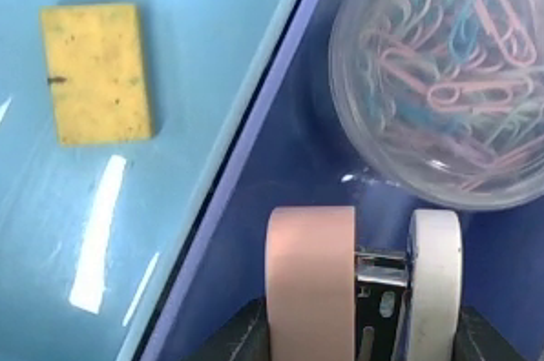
how big is the yellow block lengthwise
(Unit: centimetres)
3.1 cm.

